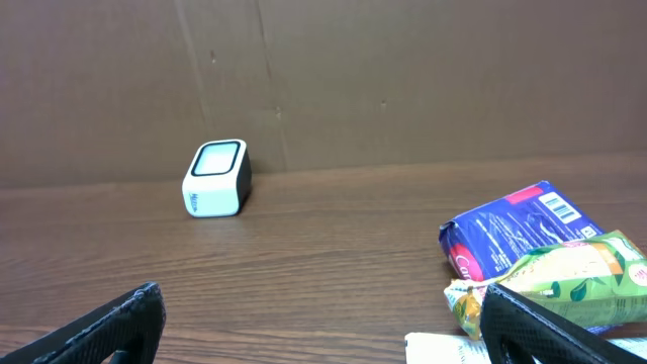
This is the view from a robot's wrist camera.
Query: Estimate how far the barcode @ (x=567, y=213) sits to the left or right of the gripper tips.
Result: 224 mm to the right
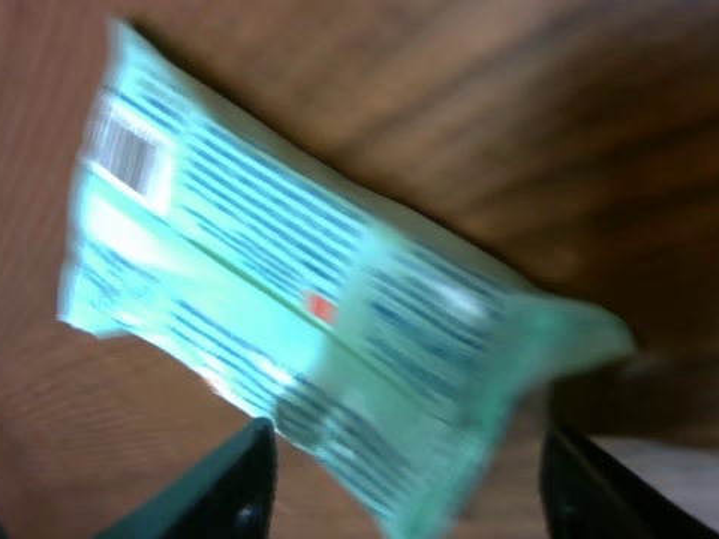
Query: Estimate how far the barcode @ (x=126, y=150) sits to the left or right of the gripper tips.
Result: 67 mm to the left
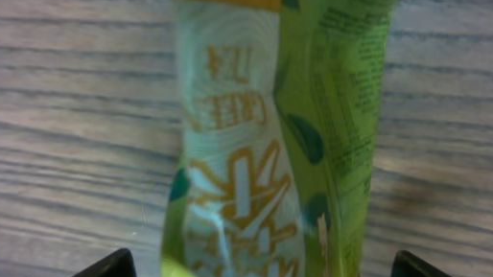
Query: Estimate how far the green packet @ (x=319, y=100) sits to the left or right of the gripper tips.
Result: 15 mm to the right
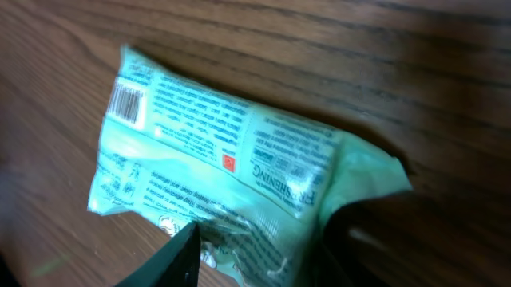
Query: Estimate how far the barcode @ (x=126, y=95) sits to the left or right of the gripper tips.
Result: 54 mm to the left
